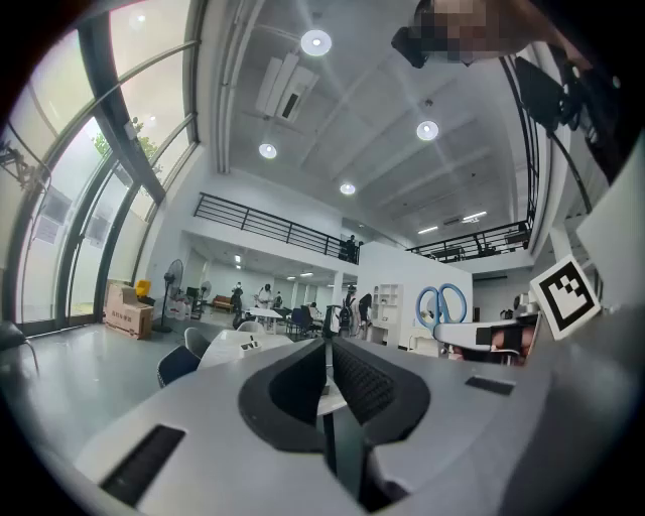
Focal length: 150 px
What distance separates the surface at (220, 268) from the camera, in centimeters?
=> 609.5 cm
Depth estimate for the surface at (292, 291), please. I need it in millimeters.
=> 7532 mm
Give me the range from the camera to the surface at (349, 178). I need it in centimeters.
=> 529.0 cm
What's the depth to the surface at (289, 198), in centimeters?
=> 495.8 cm
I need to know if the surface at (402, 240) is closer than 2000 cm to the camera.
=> yes
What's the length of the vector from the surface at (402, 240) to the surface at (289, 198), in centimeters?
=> 578.6 cm
